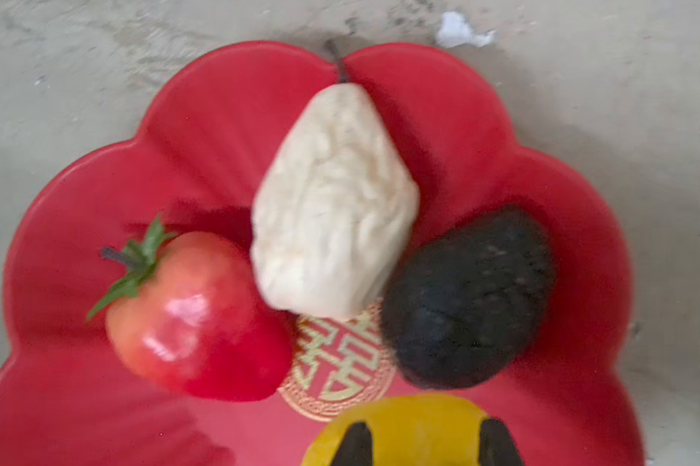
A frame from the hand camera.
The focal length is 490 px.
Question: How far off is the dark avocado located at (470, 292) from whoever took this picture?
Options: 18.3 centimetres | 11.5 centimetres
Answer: 18.3 centimetres

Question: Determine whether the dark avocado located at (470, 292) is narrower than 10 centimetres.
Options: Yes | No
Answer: Yes

